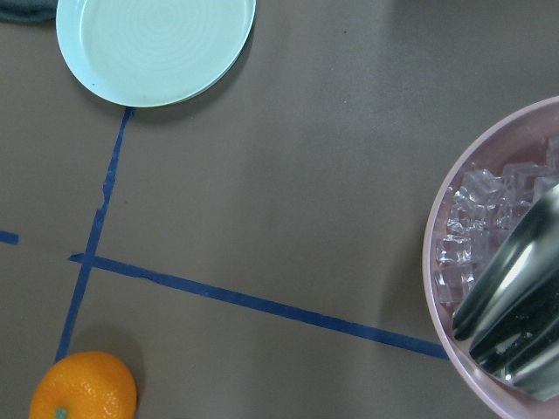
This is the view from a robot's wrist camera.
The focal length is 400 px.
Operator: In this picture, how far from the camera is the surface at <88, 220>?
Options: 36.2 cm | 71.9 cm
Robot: 36.2 cm
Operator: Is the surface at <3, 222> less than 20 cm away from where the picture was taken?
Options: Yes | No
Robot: No
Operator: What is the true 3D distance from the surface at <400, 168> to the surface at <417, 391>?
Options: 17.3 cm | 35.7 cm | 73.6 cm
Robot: 17.3 cm
